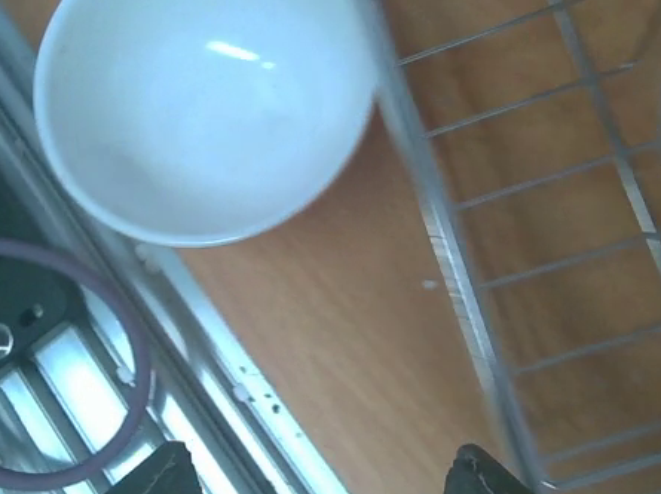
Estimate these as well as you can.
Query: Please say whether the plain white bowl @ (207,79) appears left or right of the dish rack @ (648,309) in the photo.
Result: left
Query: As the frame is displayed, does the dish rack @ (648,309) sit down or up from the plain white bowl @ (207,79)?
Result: down
